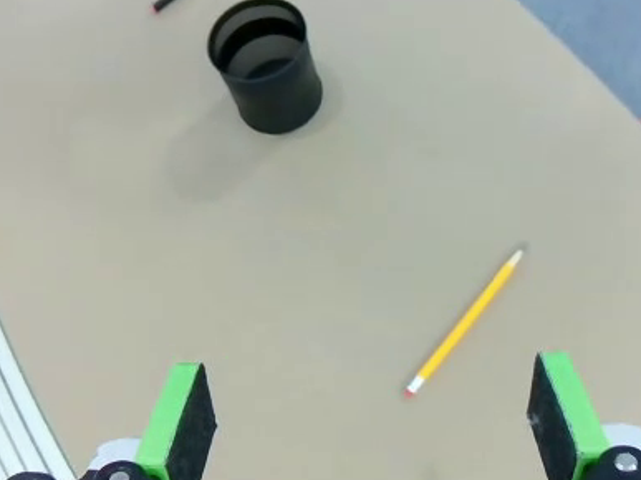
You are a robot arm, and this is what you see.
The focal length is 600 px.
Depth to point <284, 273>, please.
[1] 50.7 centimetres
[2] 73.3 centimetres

1

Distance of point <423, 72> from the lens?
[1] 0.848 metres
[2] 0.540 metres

2

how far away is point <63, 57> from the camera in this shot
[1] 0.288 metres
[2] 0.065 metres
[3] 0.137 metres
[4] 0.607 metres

4

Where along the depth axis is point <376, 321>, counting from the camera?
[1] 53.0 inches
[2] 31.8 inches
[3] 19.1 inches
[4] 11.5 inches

3

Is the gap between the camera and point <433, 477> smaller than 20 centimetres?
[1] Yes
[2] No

2

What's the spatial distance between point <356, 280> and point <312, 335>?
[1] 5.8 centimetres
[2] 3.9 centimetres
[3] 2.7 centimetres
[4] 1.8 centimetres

1

